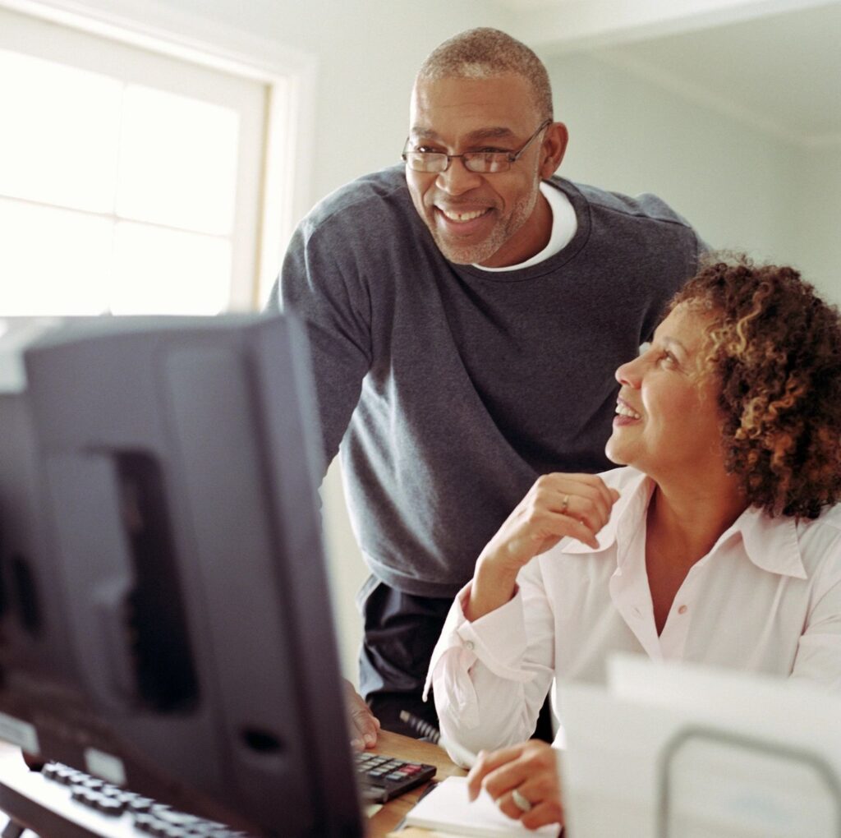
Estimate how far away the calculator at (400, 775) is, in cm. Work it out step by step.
Edges: (356, 773), (435, 773)
Actual span ≈ 8.7 cm
Span in pixels = 435 - 356 = 79 px
Focal length ≈ 1080 px
Depth = focal length · actual span / span in pixels = 1080 · 8.7 / 79 = 118.9 cm
